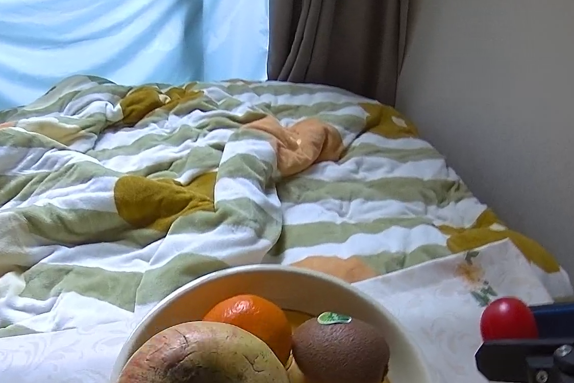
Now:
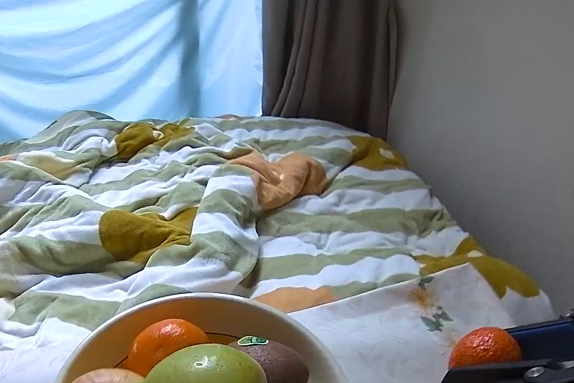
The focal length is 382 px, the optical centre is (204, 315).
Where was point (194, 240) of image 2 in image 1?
[220, 206]
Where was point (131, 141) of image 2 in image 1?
[137, 105]
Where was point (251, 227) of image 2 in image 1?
[273, 193]
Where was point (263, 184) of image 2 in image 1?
[281, 149]
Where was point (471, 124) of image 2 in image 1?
[485, 97]
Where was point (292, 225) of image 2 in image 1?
[312, 192]
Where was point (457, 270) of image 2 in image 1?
[499, 246]
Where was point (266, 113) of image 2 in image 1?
[272, 78]
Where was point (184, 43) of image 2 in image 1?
[188, 7]
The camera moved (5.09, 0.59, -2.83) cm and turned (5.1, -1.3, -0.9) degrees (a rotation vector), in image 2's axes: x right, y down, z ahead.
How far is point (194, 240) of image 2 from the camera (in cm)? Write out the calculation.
In image 1: (220, 206)
Lens distortion: small
With the camera's turn undone = (220, 206) rotated by (-5.1, 1.3, 0.9) degrees = (230, 242)
Parallax in x = 230 - 194 = 36 px
Pixels from centre = 230 - 204 = 26 px
Depth = (focal length * move right - pixels from centre * move ahead) / parallax = (382 * 5.09 - 26 * (-2.83)) / 36 = (1944.38 - (-73.58)) / 36 = 2017.96 / 36 = 56.1 cm
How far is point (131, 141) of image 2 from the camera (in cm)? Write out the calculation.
In image 1: (137, 105)
Lens distortion: too large to triangulate
Depth ≈ 92.0 cm
